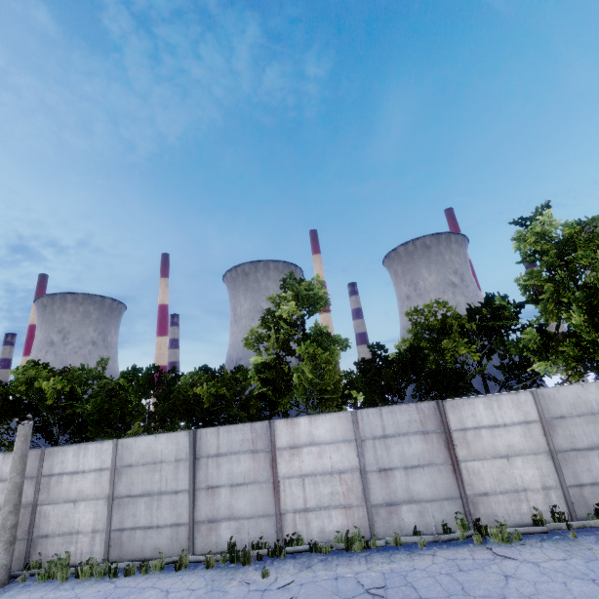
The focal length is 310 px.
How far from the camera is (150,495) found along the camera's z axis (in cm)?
1079

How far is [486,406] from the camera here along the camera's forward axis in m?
10.1

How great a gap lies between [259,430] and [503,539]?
25.2ft

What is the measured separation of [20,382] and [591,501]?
80.3ft

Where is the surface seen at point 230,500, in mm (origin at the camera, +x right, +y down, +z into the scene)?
(-2280, 6749, 10466)

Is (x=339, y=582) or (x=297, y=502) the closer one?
(x=339, y=582)

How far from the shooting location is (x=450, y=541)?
884 centimetres

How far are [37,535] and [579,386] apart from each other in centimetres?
1874

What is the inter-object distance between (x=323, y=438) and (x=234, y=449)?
315cm

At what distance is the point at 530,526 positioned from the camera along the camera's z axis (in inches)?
359

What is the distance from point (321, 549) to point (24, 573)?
31.6 feet

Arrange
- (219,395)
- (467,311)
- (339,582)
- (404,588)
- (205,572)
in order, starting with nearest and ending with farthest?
(404,588)
(339,582)
(205,572)
(219,395)
(467,311)

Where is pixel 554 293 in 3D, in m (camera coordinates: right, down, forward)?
(10.66, -0.20, 12.89)

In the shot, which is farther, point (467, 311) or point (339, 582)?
point (467, 311)

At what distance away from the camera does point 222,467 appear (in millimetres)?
10870

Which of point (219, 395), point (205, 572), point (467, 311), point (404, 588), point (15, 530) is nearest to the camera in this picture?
point (404, 588)

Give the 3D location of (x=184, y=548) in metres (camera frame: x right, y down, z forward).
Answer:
(-3.68, 8.06, 10.15)

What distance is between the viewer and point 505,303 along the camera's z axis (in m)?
17.3

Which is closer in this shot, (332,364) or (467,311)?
(332,364)

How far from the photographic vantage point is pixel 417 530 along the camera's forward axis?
31.1 feet

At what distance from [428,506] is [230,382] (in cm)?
892

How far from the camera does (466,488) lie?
31.4 ft

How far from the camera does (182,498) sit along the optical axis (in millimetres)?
10628
